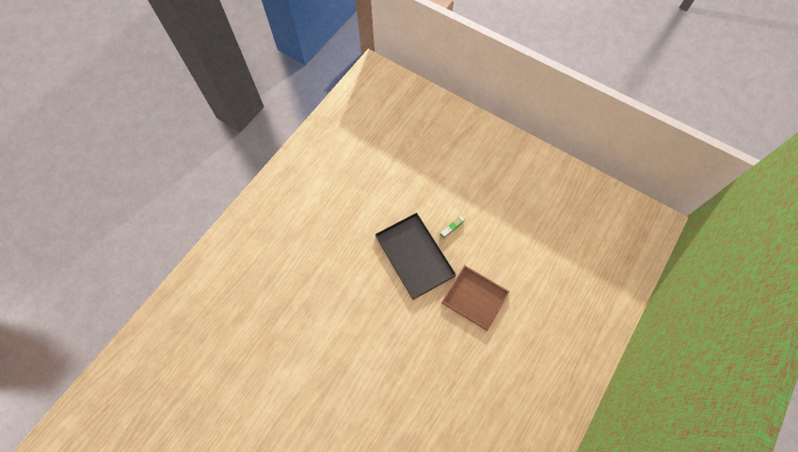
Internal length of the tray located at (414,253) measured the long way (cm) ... 18.1
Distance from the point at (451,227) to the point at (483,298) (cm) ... 18.7
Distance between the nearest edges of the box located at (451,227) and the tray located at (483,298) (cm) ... 8.4
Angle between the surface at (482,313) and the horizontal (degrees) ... 0
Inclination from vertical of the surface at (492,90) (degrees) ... 0
